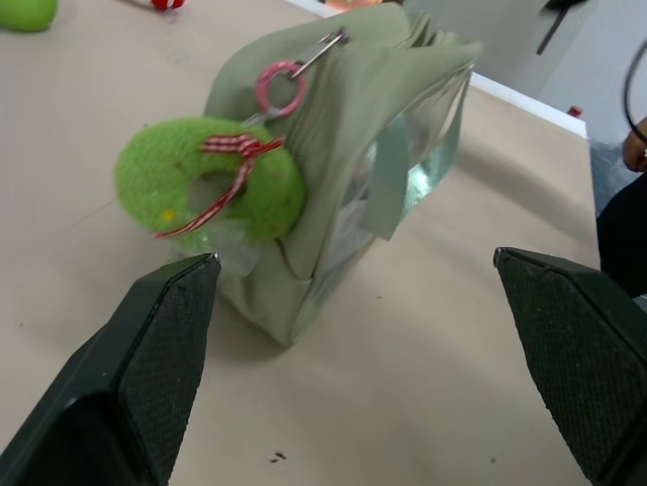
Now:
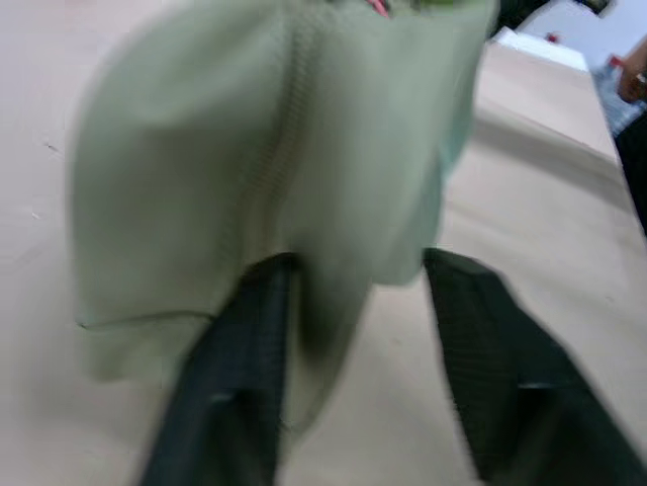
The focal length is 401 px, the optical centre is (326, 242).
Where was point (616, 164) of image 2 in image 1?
[592, 216]
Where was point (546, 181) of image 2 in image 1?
[524, 215]
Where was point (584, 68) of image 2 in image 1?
[583, 134]
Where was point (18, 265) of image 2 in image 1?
[110, 202]
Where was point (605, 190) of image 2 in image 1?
[575, 231]
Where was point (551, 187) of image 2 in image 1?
[527, 220]
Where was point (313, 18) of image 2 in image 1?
[332, 55]
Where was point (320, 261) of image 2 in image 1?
[318, 180]
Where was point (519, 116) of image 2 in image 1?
[513, 164]
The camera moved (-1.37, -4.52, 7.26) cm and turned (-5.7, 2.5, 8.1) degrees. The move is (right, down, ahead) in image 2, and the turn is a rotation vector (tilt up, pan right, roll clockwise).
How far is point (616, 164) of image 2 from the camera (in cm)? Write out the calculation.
Same point in image 1: (592, 216)
Lens distortion: small
Without the rotation = (592, 216) rotated by (5.7, -2.5, -8.1) degrees = (563, 141)
Disparity in x = 563 - 616 = -53 px
Pixels from centre = 563 - 326 = 237 px
Depth = (focal length * move right - pixels from centre * move ahead) / disparity = (401 * (-1.37) - 237 * 7.26) / (-53) = (-549.37 - 1720.62) / (-53) = -2269.99 / (-53) = 42.8 cm
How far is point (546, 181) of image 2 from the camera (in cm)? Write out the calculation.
Same point in image 1: (524, 215)
Lens distortion: small
Without the rotation = (524, 215) rotated by (5.7, -2.5, -8.1) degrees = (497, 149)
Disparity in x = 497 - 546 = -49 px
Pixels from centre = 497 - 326 = 171 px
Depth = (focal length * move right - pixels from centre * move ahead) / disparity = (401 * (-1.37) - 171 * 7.26) / (-49) = (-549.37 - 1241.46) / (-49) = -1790.83 / (-49) = 36.5 cm
